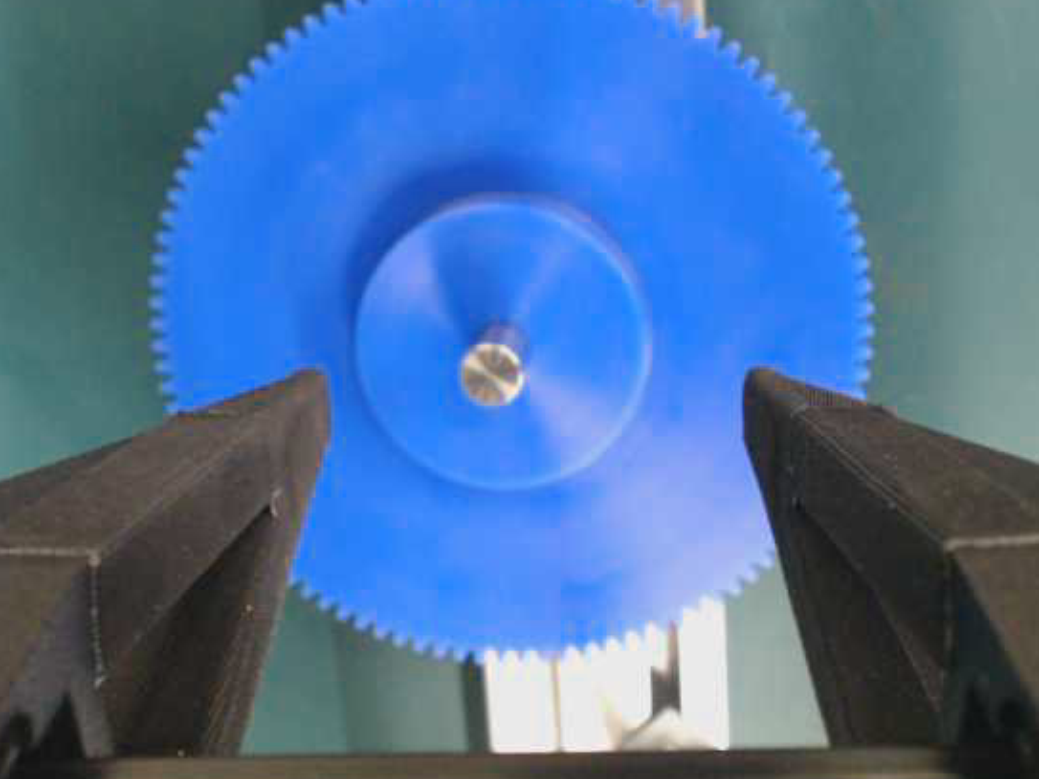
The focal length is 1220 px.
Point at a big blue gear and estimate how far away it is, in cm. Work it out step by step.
Position in the image: (511, 161)
Opposite edges: (308, 19), (730, 588)
Span in the image = √((730 − 308)² + (588 − 19)²) = 708 px
True span ≈ 15.7 cm
Depth = focal length × true span / span in the image = 1220 × 15.7 / 708 = 27.1 cm
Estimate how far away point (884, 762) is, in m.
0.088
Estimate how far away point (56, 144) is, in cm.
31.8
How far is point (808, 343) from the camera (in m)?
0.266
